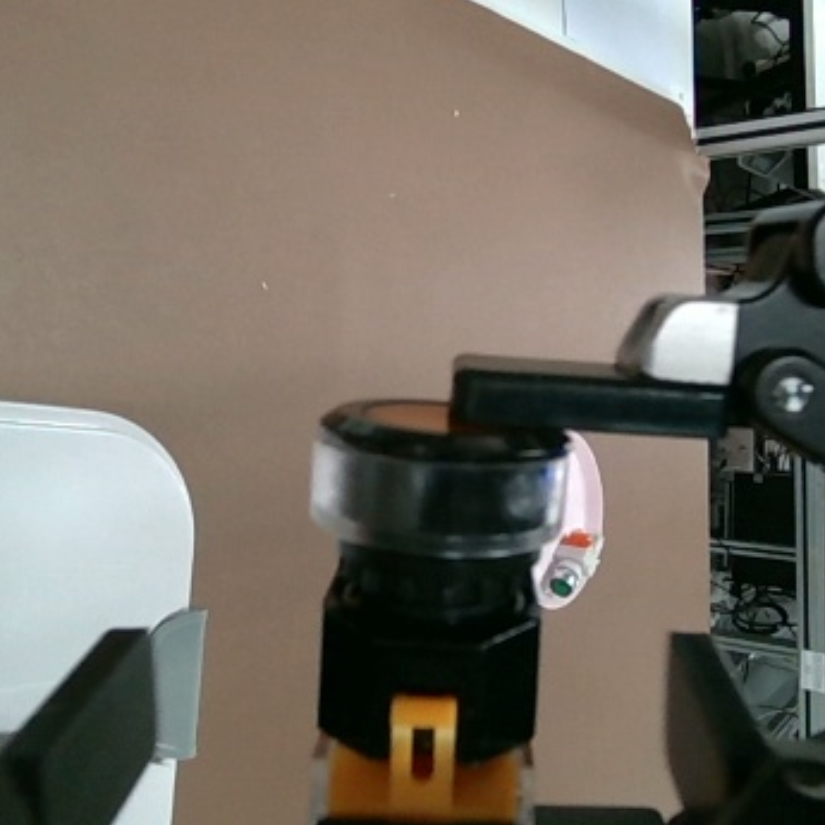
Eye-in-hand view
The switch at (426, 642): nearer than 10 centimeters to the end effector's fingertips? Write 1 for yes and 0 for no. 1
